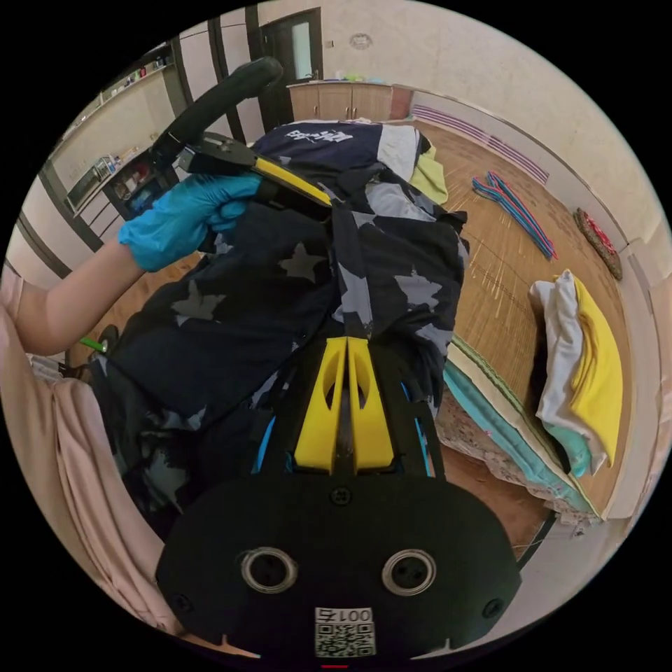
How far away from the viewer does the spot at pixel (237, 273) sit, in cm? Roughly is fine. 25 centimeters.
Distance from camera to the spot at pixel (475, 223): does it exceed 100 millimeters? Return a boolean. True
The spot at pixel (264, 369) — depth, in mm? 223 millimeters.
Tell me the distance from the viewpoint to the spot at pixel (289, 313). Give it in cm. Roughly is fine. 25 centimeters.
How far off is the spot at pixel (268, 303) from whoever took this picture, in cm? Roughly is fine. 25 centimeters.
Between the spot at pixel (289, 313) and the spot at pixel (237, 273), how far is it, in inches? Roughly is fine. 4 inches.
